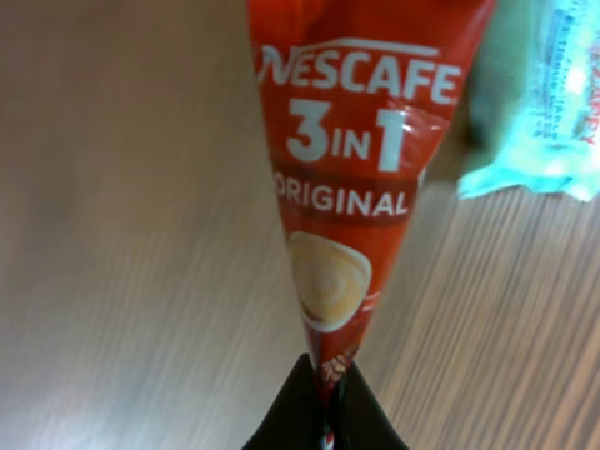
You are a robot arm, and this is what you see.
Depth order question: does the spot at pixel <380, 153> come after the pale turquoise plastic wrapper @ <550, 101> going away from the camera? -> Nope
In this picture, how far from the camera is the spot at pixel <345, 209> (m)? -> It's roughly 0.067 metres from the lens.
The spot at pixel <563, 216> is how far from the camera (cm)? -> 20.4 centimetres or so.
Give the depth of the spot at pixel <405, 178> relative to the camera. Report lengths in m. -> Maybe 0.067 metres.
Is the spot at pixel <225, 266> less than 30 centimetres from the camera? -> Yep
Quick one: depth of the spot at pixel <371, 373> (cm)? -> Roughly 19.8 centimetres from the viewpoint.
